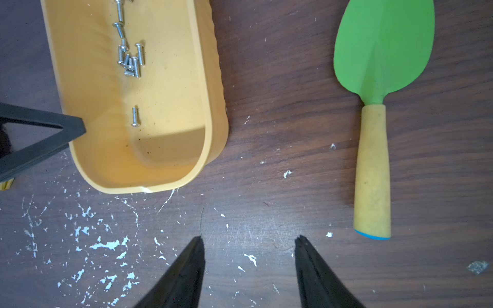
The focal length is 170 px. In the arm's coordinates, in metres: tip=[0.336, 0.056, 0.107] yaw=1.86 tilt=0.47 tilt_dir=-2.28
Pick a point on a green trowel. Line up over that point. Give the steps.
Green trowel: pixel (372, 170)
Going straight down, the gripper lands at: (271, 193)
Gap right in the image ≈ 0.085 m
Gap up in the image ≈ 0.034 m
Image right, in the arm's axes = (cos(yaw), sin(yaw)) = (cos(1.86), sin(1.86)) = (-0.285, 0.958)
Image up, in the arm's axes = (-sin(yaw), cos(yaw)) = (-0.958, -0.285)
Move = gap right × image right + gap up × image up = 0.085 × (-0.285, 0.958) + 0.034 × (-0.958, -0.285) = (-0.057, 0.072) m
Target = tip + move = (0.336, 0.056) + (-0.057, 0.072) = (0.279, 0.128) m
Length of the move = √((-0.057)² + 0.072²) = 0.092 m
Lined up before the move (within 0.02 m)? 0.092 ≥ 0.02, so no
